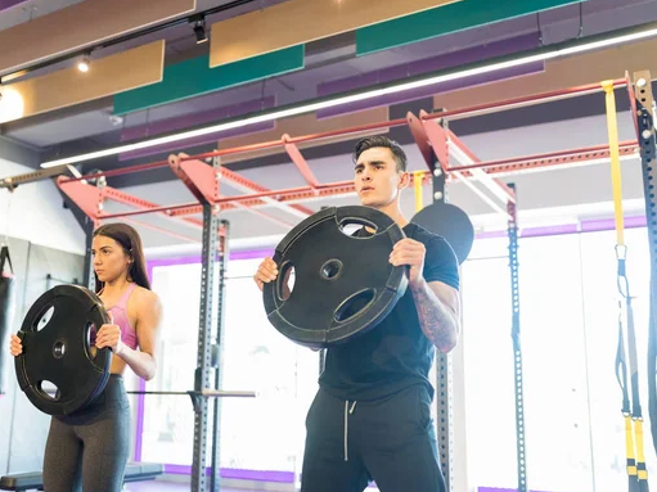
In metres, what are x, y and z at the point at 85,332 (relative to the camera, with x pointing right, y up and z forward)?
(-0.89, -0.32, 2.45)

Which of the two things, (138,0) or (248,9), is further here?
(248,9)

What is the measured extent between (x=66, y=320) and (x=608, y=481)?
5636 mm

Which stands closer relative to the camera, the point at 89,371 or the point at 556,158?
the point at 89,371

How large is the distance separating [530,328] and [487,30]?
2.96 m

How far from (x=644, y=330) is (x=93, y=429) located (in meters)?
5.47

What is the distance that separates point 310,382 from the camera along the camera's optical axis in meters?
7.68

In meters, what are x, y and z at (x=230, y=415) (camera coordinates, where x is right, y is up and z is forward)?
(-1.19, -2.06, 8.14)

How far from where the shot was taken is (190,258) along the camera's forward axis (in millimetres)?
8765

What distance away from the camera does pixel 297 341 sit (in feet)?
5.52

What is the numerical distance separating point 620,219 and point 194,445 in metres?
2.97

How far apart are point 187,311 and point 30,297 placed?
1.93 meters

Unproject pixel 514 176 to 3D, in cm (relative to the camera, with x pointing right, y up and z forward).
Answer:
(178, 66, 647)

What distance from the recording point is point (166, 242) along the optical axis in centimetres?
811

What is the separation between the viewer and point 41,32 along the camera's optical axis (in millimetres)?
4911

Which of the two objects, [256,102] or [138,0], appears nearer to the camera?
[138,0]

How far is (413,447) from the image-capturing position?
1.62 metres

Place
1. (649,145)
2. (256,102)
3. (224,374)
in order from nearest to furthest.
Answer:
1. (649,145)
2. (256,102)
3. (224,374)

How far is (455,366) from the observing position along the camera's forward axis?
6666mm

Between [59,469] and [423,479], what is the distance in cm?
140

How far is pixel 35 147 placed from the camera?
806 centimetres

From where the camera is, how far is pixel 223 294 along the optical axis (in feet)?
21.2

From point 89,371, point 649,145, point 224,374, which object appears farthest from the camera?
point 224,374
